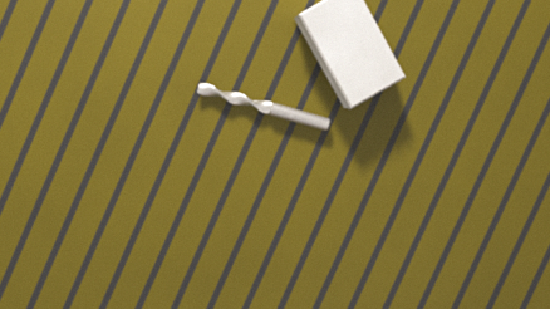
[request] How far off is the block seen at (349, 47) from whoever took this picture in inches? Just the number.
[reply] 15.4
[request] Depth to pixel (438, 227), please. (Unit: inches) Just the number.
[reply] 17.0
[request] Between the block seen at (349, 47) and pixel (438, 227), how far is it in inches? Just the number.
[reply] 5.3
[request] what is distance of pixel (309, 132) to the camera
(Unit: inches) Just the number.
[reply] 16.4
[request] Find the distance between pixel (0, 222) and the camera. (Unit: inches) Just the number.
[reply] 15.8
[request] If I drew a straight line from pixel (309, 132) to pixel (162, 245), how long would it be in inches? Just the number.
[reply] 4.7
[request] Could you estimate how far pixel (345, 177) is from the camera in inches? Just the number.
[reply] 16.6
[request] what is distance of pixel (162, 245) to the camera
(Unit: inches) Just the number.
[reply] 16.3
